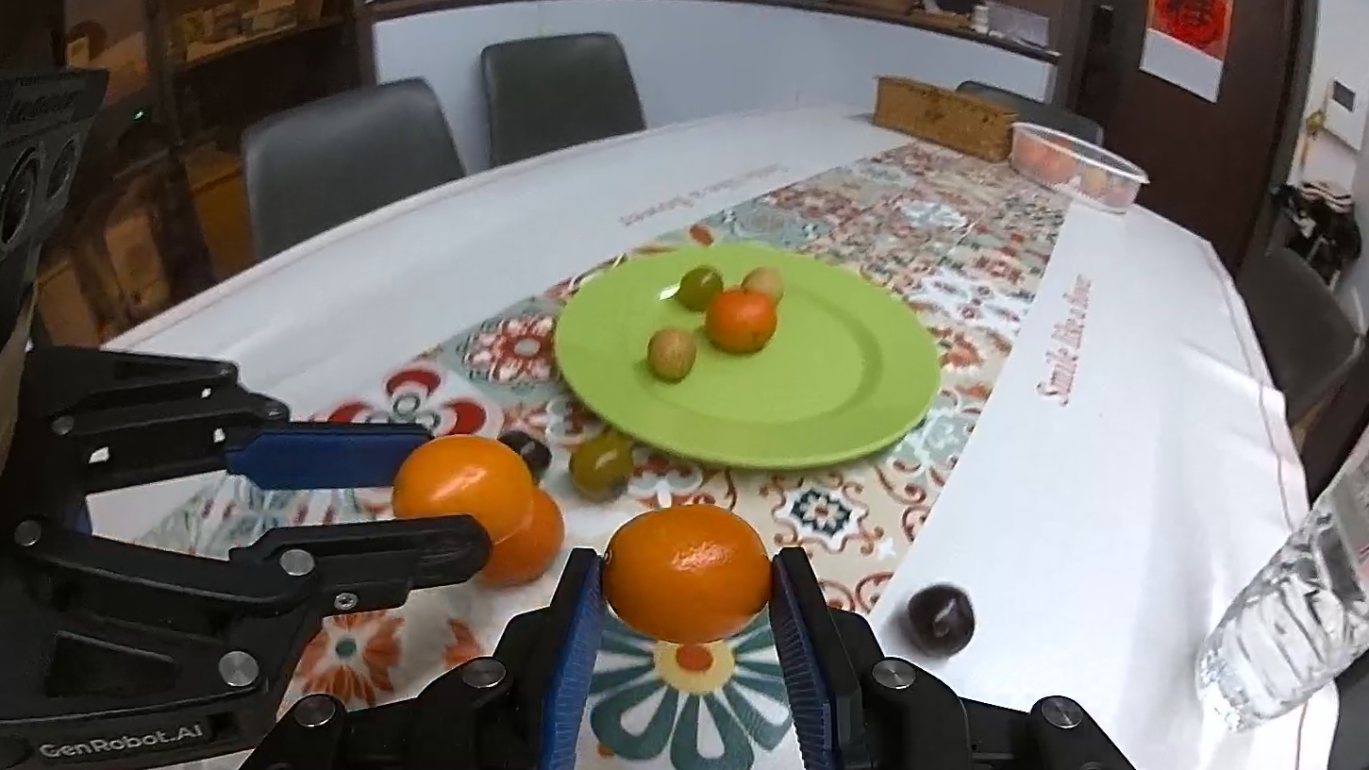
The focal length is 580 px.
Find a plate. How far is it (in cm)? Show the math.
Position in the image: (843, 380)
Endpoints: (554, 333), (938, 378)
Size in pixels = sqrt((938 - 554)^2 + (378 - 333)^2) = 387 px
Physical size: about 21.3 cm
Distance = focal length * physical size / size in pixels = 580 * 21.3 / 387 = 31.9 cm
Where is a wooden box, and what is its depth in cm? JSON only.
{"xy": [969, 125], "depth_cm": 83.5}
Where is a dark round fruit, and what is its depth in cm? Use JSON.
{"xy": [943, 623], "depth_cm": 18.5}
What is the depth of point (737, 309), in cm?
32.0
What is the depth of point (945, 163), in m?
0.78
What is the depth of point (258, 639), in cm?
7.2
